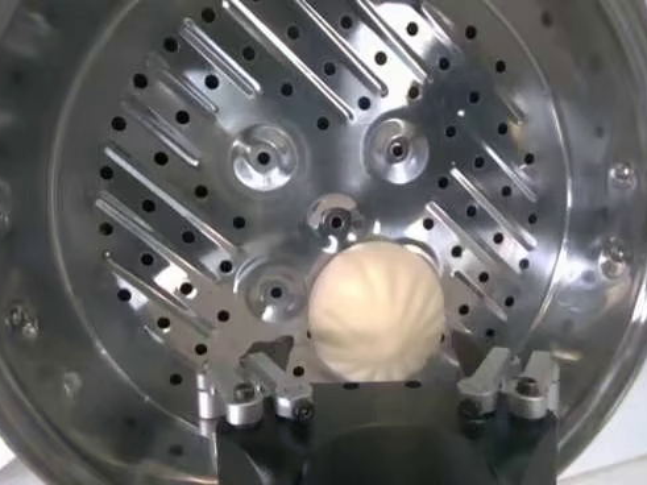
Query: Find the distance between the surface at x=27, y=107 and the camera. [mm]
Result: Roughly 188 millimetres.
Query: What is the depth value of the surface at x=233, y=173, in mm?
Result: About 228 millimetres from the camera.
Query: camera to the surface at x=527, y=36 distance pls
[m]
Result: About 0.222 metres.
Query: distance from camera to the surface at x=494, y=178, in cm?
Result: It's roughly 24.6 centimetres from the lens.
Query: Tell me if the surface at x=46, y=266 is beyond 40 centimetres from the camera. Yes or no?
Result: No
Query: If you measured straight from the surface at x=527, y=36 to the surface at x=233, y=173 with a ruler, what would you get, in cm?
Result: It's about 17.1 centimetres.
